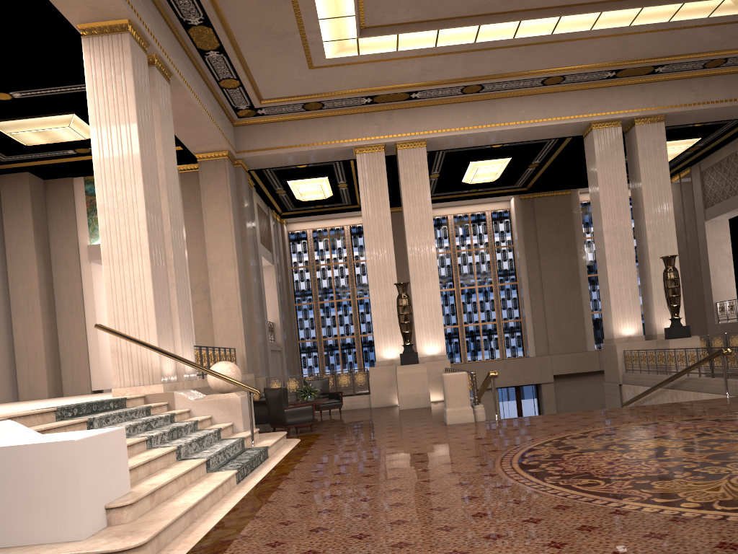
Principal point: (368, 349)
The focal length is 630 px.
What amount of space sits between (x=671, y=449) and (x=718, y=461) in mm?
742

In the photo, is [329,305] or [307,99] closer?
[307,99]

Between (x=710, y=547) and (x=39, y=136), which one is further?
(x=39, y=136)

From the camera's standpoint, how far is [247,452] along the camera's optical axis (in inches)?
310

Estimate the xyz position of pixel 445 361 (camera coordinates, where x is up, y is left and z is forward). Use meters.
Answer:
(-0.26, -1.81, 15.16)

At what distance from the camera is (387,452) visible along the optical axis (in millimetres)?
7763

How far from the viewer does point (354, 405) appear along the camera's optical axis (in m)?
15.3

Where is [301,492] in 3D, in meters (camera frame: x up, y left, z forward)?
(-1.31, 0.62, 5.83)

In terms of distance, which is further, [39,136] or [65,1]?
[39,136]

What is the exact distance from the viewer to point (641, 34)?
43.2 feet

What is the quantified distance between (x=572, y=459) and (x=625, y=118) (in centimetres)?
1211

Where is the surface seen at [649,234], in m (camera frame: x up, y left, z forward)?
(2.80, -6.79, 15.35)

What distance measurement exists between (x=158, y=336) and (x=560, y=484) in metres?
6.23

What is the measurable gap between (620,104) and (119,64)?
11.5 metres

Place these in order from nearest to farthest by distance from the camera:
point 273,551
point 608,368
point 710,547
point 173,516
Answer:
1. point 710,547
2. point 273,551
3. point 173,516
4. point 608,368

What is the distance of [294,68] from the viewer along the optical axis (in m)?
13.2

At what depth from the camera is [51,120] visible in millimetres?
12430

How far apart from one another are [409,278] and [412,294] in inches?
18.2

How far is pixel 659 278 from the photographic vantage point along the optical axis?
15341 millimetres

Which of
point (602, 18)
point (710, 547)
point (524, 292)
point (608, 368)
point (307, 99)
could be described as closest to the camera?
point (710, 547)

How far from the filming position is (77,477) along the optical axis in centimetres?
420

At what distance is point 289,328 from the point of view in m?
22.0

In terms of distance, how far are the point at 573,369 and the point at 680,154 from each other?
7.49 metres
